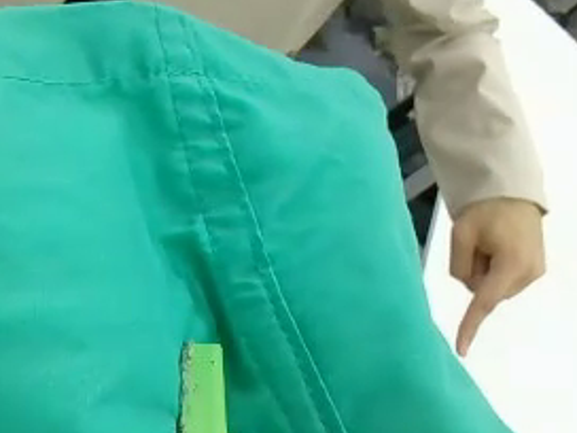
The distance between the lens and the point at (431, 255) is 1132 mm.
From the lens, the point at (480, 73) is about 723 mm away.
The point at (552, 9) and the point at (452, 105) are 2931 mm apart.
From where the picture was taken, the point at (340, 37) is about 2824 mm away.
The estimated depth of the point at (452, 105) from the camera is 736 mm.
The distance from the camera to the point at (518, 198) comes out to 692 mm.
